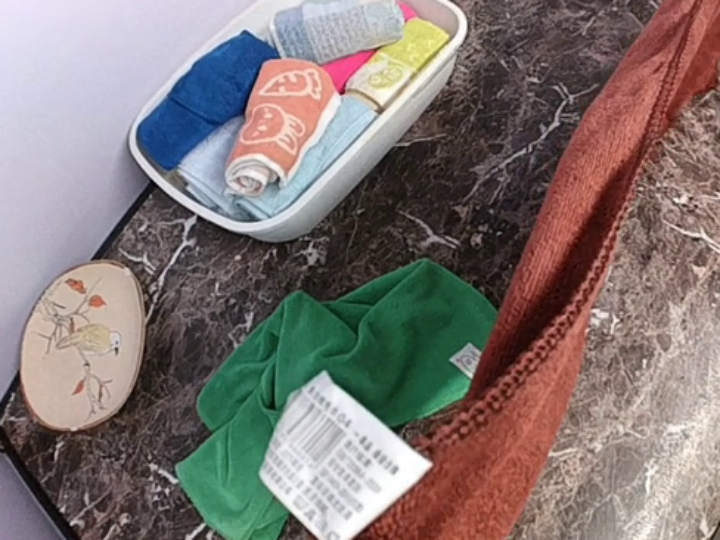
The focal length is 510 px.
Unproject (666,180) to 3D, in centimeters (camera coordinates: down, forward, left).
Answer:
(-9.7, 45.3, -31.5)

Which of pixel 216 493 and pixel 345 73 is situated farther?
pixel 345 73

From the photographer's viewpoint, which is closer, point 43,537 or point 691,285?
point 691,285

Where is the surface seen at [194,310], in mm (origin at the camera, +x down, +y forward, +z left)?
(41, 509, 173)

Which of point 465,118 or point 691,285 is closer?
point 691,285

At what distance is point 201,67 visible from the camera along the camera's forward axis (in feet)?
1.59

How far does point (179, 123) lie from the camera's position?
0.49 meters

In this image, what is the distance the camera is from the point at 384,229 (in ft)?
1.64

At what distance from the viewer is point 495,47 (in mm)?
571

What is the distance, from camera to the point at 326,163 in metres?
0.47

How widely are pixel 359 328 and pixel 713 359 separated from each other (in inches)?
12.86

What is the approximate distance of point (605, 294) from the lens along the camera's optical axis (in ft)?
1.39

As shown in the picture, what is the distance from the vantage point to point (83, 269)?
538mm

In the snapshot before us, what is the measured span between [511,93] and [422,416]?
1.208 ft

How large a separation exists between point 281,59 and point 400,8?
0.18 metres

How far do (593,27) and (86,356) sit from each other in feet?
2.40

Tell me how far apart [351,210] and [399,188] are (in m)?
0.05

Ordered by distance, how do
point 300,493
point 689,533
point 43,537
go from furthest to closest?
1. point 43,537
2. point 689,533
3. point 300,493

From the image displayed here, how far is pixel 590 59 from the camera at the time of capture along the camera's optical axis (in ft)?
1.76

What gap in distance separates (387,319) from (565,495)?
0.704ft

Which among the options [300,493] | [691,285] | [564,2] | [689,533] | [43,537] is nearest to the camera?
[300,493]

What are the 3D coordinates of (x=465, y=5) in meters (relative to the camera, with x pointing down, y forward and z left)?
(-0.361, 0.615, -0.139)

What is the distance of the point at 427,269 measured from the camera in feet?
1.49
